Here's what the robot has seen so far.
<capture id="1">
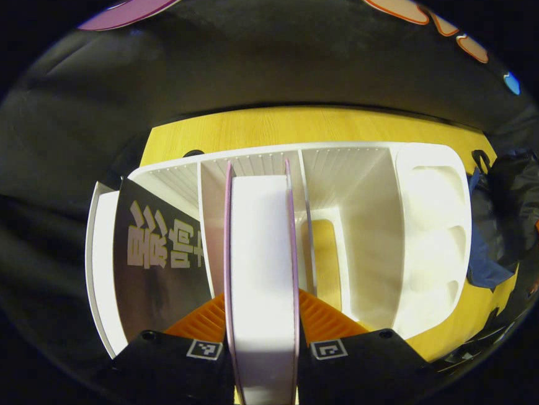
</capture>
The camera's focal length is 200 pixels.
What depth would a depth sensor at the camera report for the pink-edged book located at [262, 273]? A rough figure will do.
4 inches
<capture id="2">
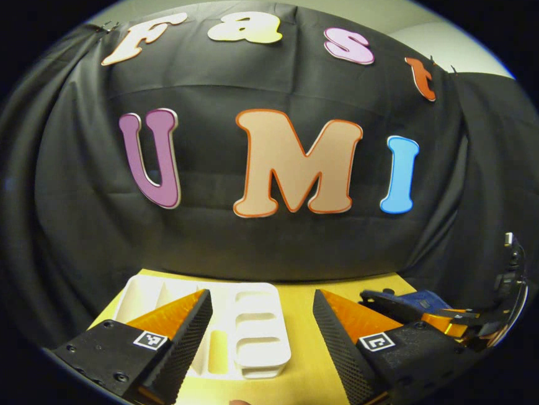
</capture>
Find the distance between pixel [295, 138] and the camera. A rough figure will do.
17 inches
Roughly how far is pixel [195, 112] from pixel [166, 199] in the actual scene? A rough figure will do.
10 inches
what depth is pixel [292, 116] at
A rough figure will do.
16 inches
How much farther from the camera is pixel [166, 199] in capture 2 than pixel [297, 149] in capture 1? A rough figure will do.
12 inches
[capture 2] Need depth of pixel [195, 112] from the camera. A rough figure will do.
16 inches
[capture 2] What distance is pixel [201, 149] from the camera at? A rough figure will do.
17 inches
